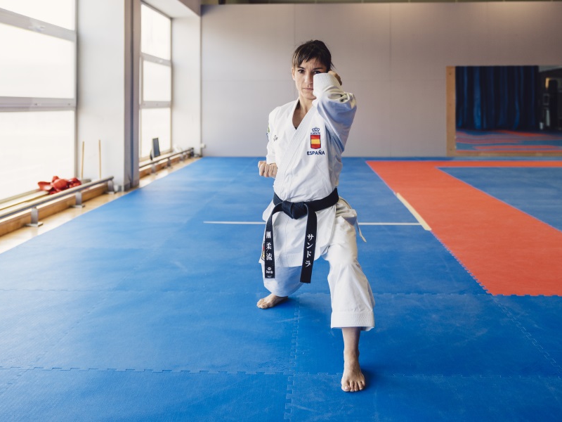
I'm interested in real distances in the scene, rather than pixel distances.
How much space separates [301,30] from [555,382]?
11838 millimetres

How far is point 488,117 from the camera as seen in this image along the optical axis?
50.3 feet

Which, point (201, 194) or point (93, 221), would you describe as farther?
point (201, 194)

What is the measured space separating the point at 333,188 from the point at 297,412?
1.03 m

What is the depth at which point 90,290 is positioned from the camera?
12.4 ft

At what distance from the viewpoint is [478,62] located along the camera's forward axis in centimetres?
1317

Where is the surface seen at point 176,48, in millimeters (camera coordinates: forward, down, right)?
(13424, -3613, -2317)

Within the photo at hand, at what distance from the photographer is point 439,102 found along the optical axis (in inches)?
526

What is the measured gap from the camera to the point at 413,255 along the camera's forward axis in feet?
15.4

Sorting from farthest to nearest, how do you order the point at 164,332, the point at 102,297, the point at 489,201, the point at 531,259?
1. the point at 489,201
2. the point at 531,259
3. the point at 102,297
4. the point at 164,332

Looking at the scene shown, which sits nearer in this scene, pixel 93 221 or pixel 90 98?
pixel 93 221

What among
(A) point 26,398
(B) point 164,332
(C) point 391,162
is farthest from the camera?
(C) point 391,162

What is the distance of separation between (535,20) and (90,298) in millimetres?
12478

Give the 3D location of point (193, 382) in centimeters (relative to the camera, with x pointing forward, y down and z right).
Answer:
(251, 71, -36)

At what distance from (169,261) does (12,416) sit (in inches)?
90.9

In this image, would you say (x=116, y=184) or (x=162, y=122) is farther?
(x=162, y=122)

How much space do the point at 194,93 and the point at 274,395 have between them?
38.6 feet

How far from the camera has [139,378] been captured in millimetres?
2538

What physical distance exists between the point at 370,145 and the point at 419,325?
10.8 meters

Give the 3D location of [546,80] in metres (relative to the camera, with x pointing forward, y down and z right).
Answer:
(13.68, -2.98, 6.06)

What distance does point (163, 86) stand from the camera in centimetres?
1276

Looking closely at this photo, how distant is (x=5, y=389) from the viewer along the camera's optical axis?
2428 mm

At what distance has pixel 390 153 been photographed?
13638 mm
